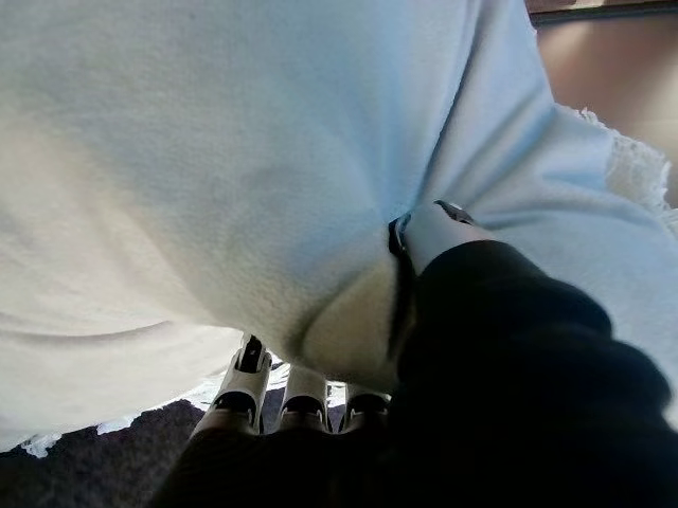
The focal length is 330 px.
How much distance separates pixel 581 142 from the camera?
0.426 ft

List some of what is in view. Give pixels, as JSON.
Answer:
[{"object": "cushion", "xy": [212, 158]}]
